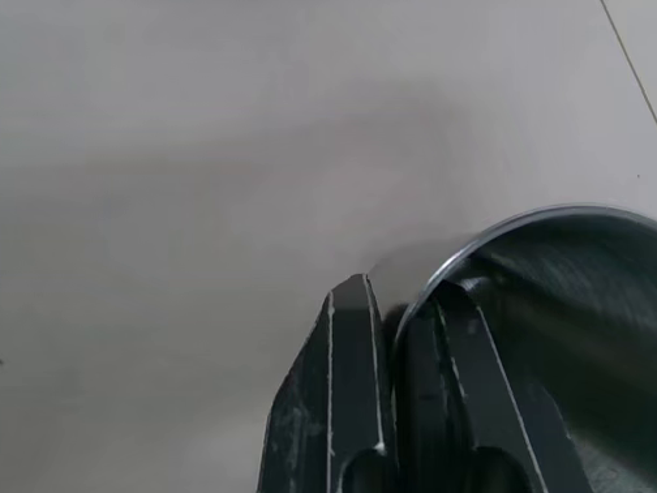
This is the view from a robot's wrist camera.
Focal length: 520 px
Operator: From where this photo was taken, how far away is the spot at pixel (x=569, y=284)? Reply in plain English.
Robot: The depth of the spot at pixel (x=569, y=284) is 4.1in.
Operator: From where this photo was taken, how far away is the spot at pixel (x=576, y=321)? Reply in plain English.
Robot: The depth of the spot at pixel (x=576, y=321) is 4.2in.
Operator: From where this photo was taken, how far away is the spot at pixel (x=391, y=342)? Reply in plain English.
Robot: The depth of the spot at pixel (x=391, y=342) is 2.9in.
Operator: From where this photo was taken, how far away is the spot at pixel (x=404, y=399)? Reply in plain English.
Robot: The depth of the spot at pixel (x=404, y=399) is 2.6in.
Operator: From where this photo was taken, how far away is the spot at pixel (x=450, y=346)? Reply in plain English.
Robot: The depth of the spot at pixel (x=450, y=346) is 2.7in.
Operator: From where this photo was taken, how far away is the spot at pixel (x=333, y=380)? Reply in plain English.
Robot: The depth of the spot at pixel (x=333, y=380) is 2.5in.
